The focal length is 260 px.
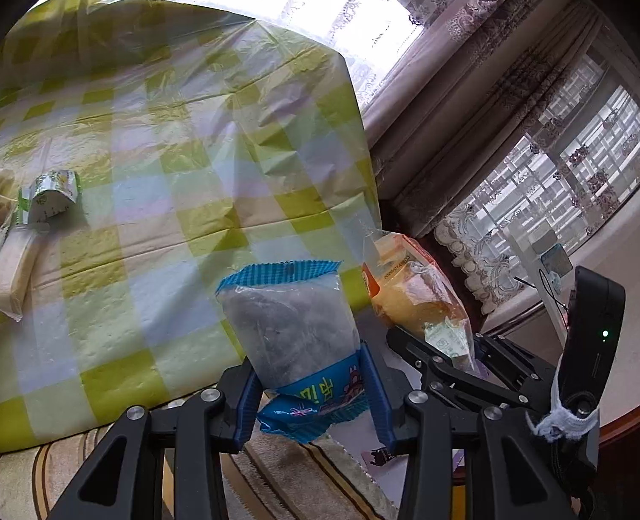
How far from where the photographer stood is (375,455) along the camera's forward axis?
11.37 inches

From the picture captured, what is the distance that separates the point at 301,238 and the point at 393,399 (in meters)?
0.209

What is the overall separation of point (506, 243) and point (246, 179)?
1602 millimetres

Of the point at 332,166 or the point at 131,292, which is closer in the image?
the point at 131,292

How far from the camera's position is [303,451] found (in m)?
0.121

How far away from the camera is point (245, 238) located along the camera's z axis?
0.756ft

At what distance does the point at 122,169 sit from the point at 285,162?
0.193 metres

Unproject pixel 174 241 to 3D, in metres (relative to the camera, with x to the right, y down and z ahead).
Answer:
(-0.119, -0.016, 0.191)

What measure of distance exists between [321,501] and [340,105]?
0.388 metres

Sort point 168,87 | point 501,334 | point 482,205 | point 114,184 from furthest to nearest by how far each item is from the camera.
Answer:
point 482,205
point 501,334
point 168,87
point 114,184

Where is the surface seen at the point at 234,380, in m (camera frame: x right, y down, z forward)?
(-0.031, 0.043, 0.083)

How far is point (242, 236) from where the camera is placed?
23.0cm

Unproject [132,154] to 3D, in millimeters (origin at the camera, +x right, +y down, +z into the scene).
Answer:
(-203, -121, 215)

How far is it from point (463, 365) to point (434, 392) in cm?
4.8

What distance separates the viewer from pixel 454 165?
131.1 centimetres

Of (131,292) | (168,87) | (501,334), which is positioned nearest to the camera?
(131,292)

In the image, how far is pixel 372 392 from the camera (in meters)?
0.089

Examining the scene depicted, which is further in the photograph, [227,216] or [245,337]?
[227,216]

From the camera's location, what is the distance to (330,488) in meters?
0.104

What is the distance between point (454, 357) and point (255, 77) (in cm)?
43.5

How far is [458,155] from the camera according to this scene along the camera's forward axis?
128.1 cm

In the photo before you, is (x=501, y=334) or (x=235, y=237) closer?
(x=235, y=237)

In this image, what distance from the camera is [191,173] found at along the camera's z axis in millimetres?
240
